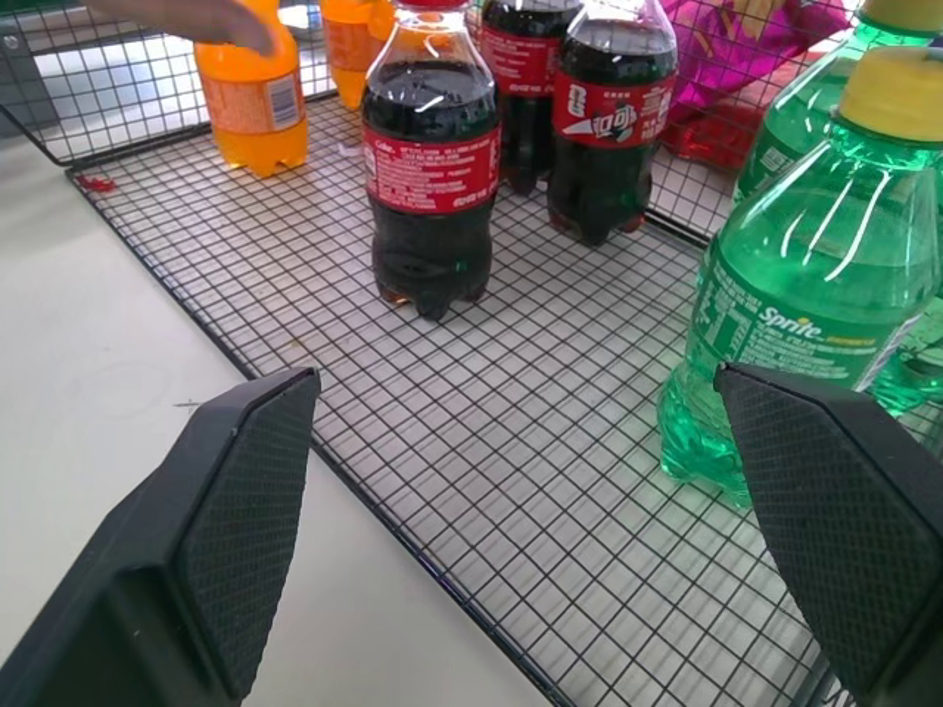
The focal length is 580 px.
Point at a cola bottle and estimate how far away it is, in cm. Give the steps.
Position in the image: (432, 164)
Opposite edges: (366, 160), (498, 160)
Size in the image = 498 - 366 = 132 px
True size ~ 6.0 cm
Depth = focal length * true size / size in the image = 580 * 6.0 / 132 = 26.4 cm
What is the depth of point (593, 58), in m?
0.29
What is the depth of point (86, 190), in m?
0.39
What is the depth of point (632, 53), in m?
0.28
